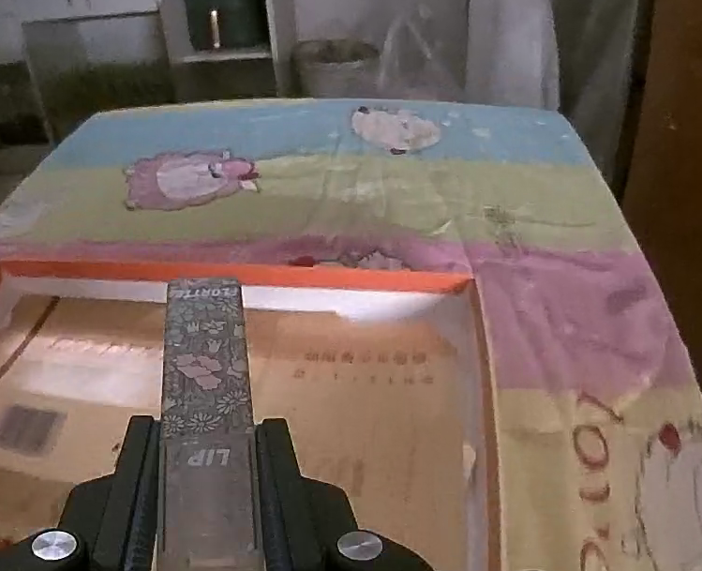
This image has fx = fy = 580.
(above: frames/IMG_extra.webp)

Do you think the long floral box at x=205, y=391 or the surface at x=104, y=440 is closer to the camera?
That would be the long floral box at x=205, y=391.
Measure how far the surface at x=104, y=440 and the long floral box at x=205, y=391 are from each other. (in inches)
Straight line: 6.9 inches.
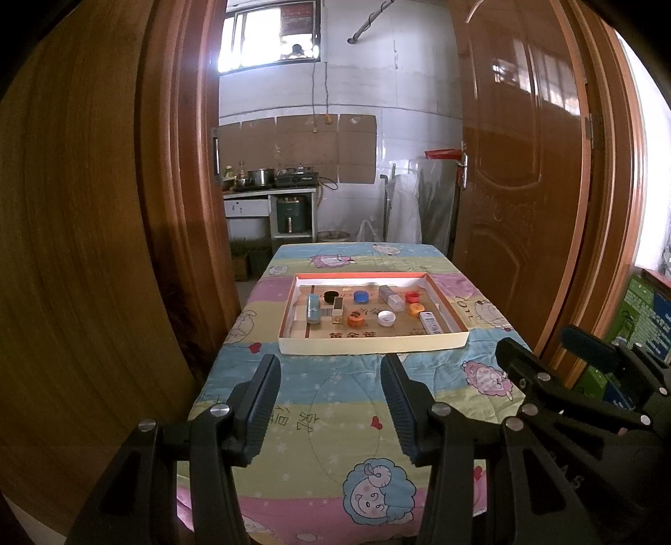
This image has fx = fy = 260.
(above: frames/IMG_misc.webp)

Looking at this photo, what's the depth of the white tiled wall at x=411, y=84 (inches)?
The white tiled wall at x=411, y=84 sits about 68.0 inches away.
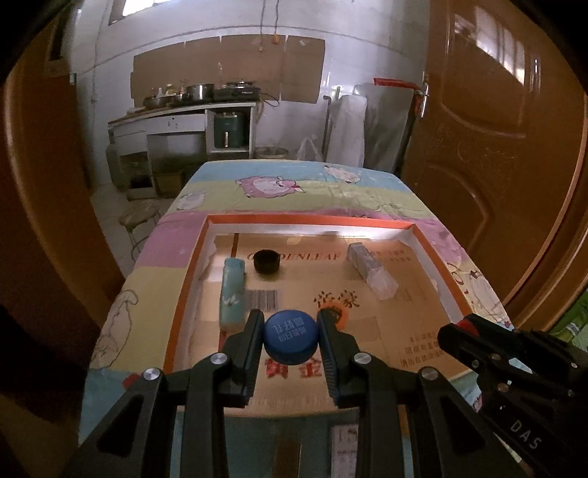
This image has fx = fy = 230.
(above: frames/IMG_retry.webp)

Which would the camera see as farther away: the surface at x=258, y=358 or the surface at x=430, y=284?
The surface at x=430, y=284 is farther.
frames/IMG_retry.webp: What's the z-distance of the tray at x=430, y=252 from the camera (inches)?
Close to 10.6 inches.
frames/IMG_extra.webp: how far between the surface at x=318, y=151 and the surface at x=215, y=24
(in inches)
Around 52.6 inches.
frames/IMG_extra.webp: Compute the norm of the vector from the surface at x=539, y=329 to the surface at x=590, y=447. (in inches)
I get 3.4 inches.
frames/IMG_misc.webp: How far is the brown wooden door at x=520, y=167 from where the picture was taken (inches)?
Roughly 24.8 inches from the viewpoint.
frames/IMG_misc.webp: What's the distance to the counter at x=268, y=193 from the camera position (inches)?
68.2 inches, roughly.
